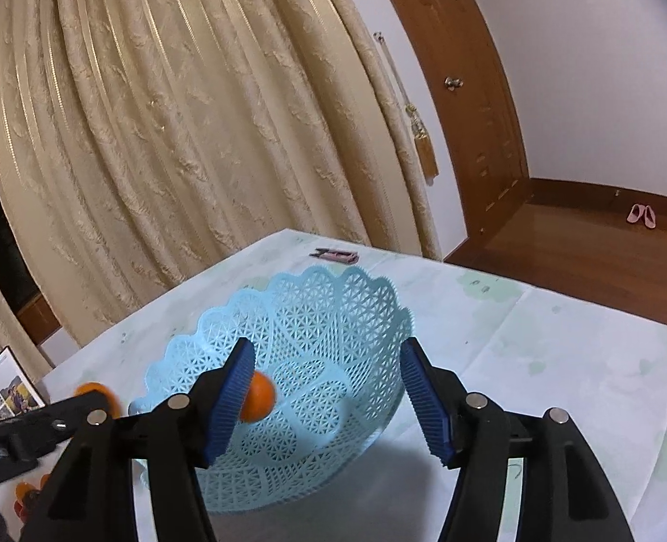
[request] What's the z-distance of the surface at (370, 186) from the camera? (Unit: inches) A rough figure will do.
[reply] 35
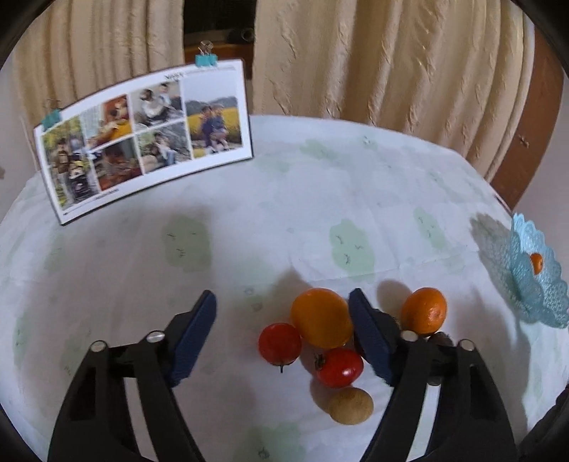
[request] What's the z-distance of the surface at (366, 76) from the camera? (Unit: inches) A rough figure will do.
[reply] 18
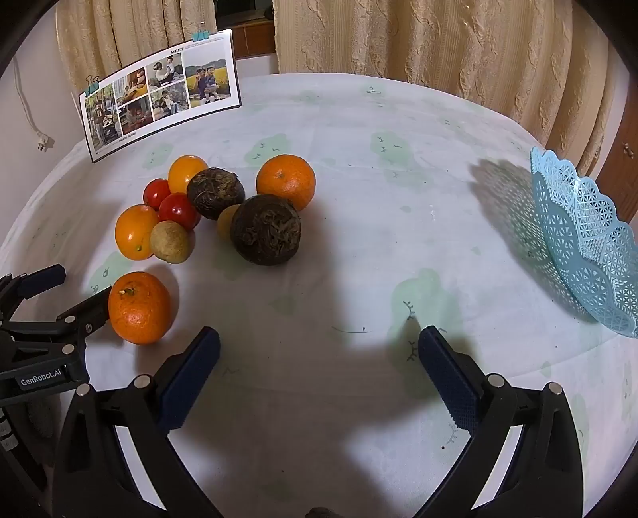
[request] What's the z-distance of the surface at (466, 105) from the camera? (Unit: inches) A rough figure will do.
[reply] 13
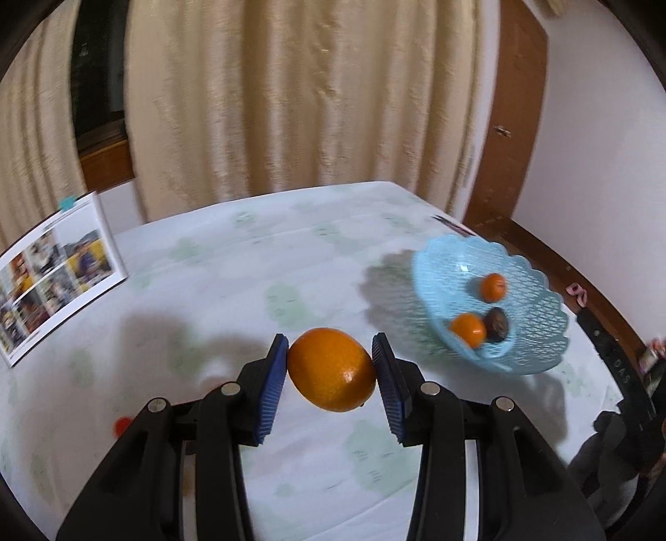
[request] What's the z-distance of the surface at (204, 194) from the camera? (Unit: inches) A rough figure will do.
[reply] 22
